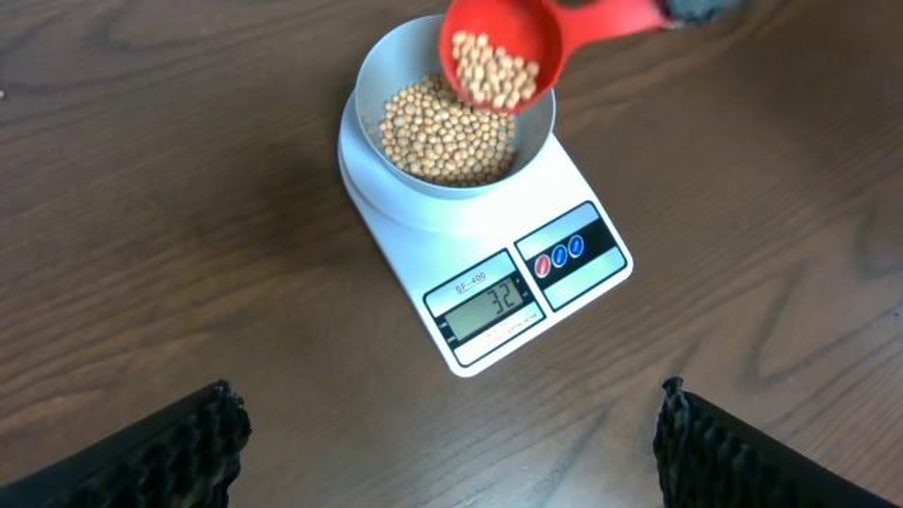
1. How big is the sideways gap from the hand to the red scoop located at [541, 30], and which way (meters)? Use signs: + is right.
0.04
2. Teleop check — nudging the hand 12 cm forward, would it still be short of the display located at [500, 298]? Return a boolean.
True
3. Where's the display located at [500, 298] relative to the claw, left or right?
right
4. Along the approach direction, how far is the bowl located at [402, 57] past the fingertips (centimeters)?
25
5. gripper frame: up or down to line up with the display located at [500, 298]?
down
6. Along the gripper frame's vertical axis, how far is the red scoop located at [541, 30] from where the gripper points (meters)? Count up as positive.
0.07
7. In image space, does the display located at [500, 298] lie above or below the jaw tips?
Above
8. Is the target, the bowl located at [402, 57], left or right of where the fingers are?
left
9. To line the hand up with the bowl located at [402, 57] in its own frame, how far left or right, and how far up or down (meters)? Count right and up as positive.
-0.03, 0.06
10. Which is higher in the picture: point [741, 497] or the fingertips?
The fingertips
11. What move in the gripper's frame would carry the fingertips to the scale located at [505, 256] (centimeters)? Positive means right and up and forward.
3, -7, 21
